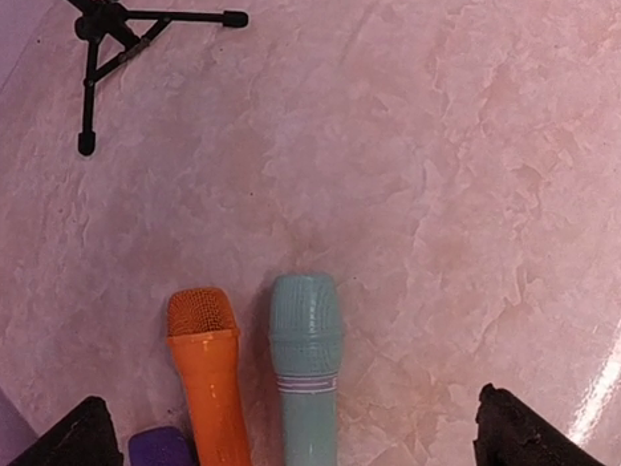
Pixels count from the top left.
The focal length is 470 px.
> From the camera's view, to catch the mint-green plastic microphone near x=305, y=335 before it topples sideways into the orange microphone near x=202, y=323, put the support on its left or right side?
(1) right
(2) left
2
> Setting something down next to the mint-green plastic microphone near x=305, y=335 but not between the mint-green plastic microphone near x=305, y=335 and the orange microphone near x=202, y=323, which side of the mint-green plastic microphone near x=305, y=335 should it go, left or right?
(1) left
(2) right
2
